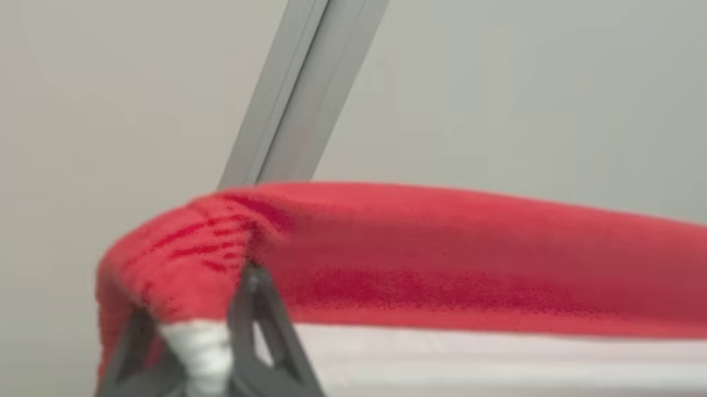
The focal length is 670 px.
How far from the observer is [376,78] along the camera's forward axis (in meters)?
0.459

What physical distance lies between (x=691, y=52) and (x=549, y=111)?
0.142 metres

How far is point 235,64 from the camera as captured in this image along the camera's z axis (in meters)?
0.405

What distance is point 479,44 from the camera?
489mm

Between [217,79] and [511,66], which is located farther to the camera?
[511,66]

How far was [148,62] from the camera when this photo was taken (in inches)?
14.87

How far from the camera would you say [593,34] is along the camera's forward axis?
21.09 inches

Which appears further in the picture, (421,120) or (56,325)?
(421,120)

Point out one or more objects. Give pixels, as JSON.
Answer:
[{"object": "white band", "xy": [650, 378]}]

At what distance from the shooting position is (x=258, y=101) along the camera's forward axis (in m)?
0.422

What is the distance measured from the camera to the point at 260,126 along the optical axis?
0.429 m

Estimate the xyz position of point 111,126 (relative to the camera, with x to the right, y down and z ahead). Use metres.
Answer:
(-0.143, -0.044, 0.380)

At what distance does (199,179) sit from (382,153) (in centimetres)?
13.4

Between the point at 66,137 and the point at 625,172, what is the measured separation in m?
0.459

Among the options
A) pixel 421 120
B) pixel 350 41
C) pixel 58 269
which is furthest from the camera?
pixel 421 120

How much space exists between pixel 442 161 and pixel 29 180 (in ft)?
0.954

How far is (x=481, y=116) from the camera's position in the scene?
512 mm

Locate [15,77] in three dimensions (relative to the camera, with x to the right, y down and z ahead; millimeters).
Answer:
(-184, -68, 343)
